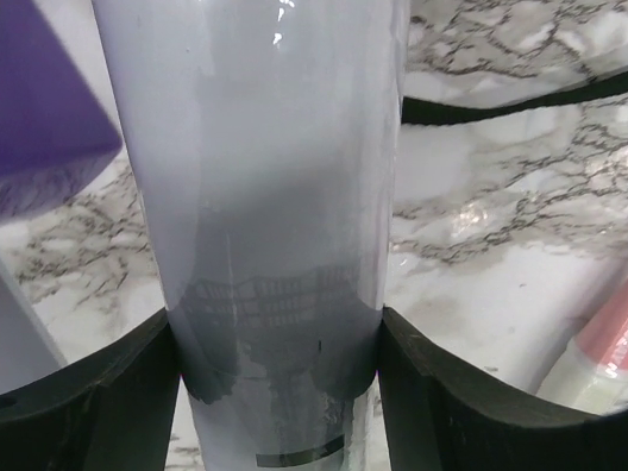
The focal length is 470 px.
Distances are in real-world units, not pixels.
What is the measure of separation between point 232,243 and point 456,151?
0.120 metres

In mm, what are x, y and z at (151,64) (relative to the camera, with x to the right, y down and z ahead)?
(-28, -29, 80)

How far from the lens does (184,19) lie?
2.91 inches

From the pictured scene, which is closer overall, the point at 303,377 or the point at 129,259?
the point at 303,377

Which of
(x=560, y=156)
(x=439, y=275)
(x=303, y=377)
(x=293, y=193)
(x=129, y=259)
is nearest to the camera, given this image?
(x=293, y=193)

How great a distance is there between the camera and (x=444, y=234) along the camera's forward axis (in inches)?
7.68

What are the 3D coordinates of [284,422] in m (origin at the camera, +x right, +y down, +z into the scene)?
(-0.008, 0.048, 0.117)

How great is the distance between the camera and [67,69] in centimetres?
18.7

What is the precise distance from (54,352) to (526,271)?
0.251 meters

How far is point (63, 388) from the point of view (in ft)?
0.263

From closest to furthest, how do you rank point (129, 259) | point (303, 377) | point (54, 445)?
point (54, 445) < point (303, 377) < point (129, 259)

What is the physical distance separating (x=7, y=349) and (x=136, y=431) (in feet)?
0.713

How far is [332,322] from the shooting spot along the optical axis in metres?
0.106

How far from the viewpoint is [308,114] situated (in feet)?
0.268

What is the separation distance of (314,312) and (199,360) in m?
0.034

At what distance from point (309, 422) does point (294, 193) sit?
0.065 m

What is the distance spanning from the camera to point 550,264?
0.633ft

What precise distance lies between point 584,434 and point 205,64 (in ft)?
0.235

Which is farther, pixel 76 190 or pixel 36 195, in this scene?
pixel 76 190

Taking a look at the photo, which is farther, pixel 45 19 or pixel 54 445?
pixel 45 19

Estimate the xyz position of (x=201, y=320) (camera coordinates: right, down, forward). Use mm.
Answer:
(-26, 19, 105)

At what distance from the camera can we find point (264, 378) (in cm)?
10.9

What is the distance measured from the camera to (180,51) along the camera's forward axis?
3.02 inches
